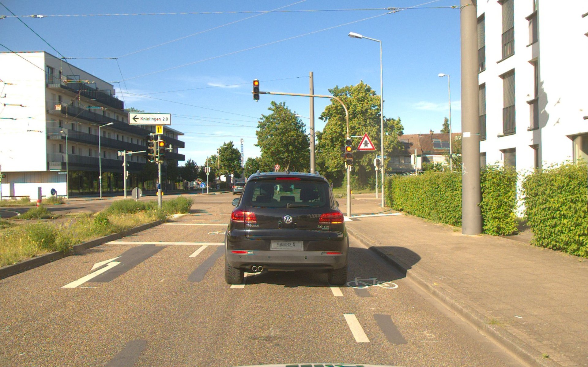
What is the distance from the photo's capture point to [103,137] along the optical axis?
242ft

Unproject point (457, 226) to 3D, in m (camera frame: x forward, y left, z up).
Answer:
(14.95, -4.81, -1.32)

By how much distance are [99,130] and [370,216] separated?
6129 cm

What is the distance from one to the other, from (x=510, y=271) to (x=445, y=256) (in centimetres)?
169

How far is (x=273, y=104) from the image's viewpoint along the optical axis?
69.9 metres

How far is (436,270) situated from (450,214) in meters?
7.92

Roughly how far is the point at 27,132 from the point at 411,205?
172 ft

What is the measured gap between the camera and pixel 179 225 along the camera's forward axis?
17.5m

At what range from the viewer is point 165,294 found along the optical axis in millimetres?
6741

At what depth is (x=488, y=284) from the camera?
6844 mm

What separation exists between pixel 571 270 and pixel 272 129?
63.2 m

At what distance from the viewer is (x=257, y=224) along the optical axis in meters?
6.85

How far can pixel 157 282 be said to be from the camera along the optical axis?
7.49 m

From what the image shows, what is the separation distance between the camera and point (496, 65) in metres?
20.1

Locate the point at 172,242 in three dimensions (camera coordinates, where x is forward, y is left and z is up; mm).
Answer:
(12520, 3190, -1494)

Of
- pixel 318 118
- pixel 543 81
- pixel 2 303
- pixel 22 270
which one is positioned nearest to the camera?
pixel 2 303

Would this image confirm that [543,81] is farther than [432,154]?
No

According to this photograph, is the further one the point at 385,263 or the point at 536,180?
the point at 536,180

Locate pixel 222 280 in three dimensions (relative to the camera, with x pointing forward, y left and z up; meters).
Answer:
(7.73, 1.19, -1.49)

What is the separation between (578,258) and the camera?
341 inches

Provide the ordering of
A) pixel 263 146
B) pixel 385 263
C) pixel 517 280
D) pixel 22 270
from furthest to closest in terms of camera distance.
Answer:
pixel 263 146, pixel 385 263, pixel 22 270, pixel 517 280

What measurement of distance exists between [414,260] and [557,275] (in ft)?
8.07
